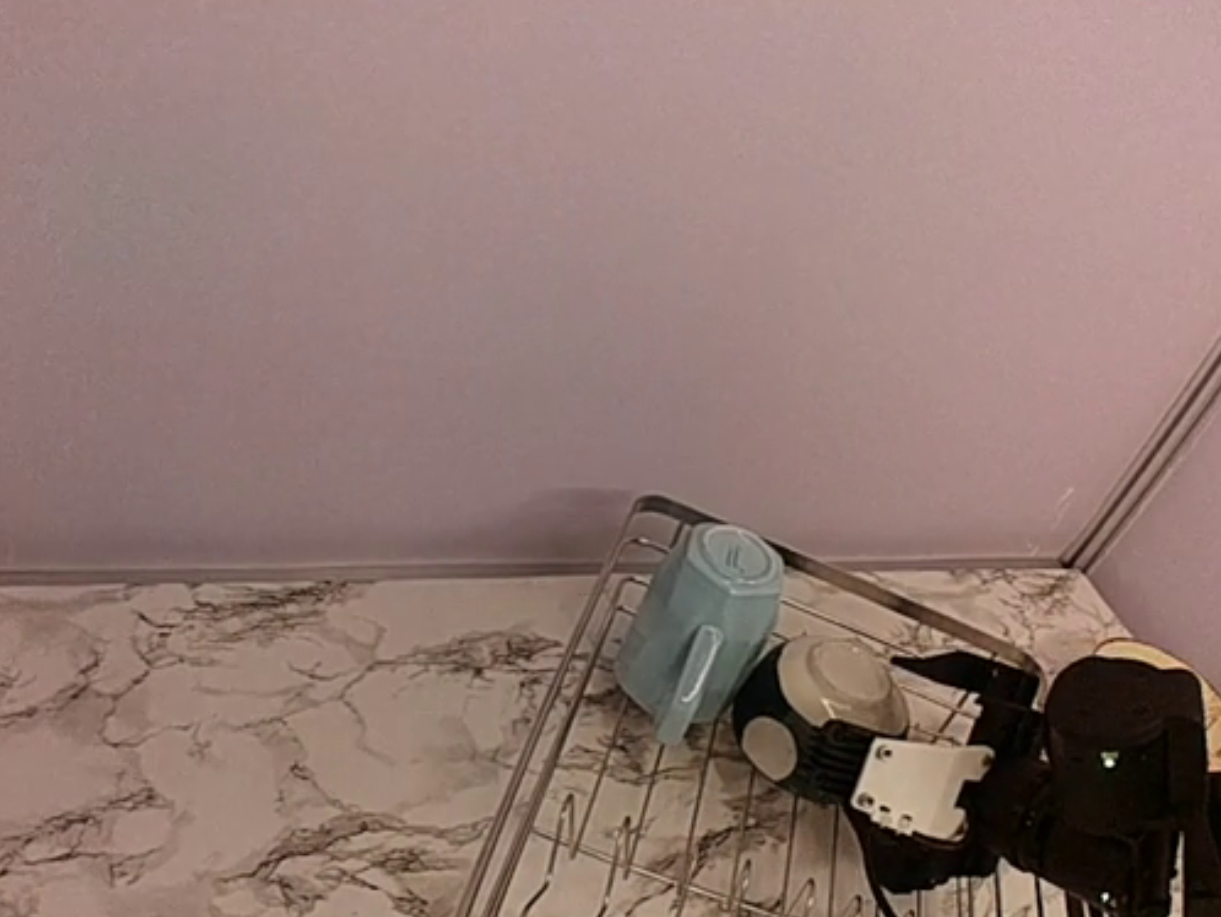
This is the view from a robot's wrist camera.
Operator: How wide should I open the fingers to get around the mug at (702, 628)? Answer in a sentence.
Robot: The true width of the mug at (702, 628) is 72 mm.
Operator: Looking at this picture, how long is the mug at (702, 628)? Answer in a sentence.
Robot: Taking its longest dimension, the mug at (702, 628) measures about 126 mm.
